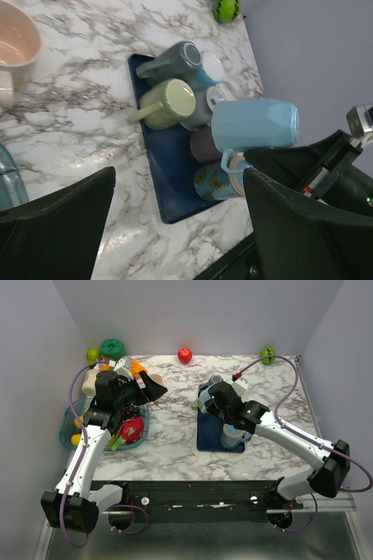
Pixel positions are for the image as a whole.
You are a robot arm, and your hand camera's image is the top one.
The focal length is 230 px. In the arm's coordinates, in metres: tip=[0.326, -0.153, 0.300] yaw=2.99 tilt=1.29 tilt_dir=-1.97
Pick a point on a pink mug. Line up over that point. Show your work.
Pink mug: pixel (14, 52)
Spot straight below the gripper: (67, 199)
Gap right in the picture ≈ -0.109 m
Gap up in the picture ≈ 0.208 m
Picture right, in the arm's axes = (cos(yaw), sin(yaw)) = (cos(2.99), sin(2.99)) = (-0.989, 0.151)
Picture up, in the arm's axes = (-sin(yaw), cos(yaw)) = (-0.151, -0.989)
Move = gap right * picture right + gap up * picture up = -0.109 * (-0.989, 0.151) + 0.208 * (-0.151, -0.989) = (0.076, -0.222) m
New position = tip + move = (0.326, -0.153) + (0.076, -0.222) = (0.402, -0.375) m
Length of the move = sqrt(0.076^2 + (-0.222)^2) = 0.235 m
Lined up to begin with (within 0.02 m)? 0.235 >= 0.02, so no
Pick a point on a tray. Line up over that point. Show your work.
Tray: pixel (169, 181)
Spot straight below the gripper: (67, 199)
Gap right in the picture ≈ 0.191 m
Gap up in the picture ≈ 0.047 m
Picture right, in the arm's axes = (cos(yaw), sin(yaw)) = (cos(2.99), sin(2.99)) = (-0.989, 0.151)
Picture up, in the arm's axes = (-sin(yaw), cos(yaw)) = (-0.151, -0.989)
Move = gap right * picture right + gap up * picture up = 0.191 * (-0.989, 0.151) + 0.047 * (-0.151, -0.989) = (-0.196, -0.018) m
New position = tip + move = (0.326, -0.153) + (-0.196, -0.018) = (0.130, -0.171) m
Length of the move = sqrt((-0.196)^2 + (-0.018)^2) = 0.197 m
Lined up to begin with (within 0.02 m)? 0.197 >= 0.02, so no
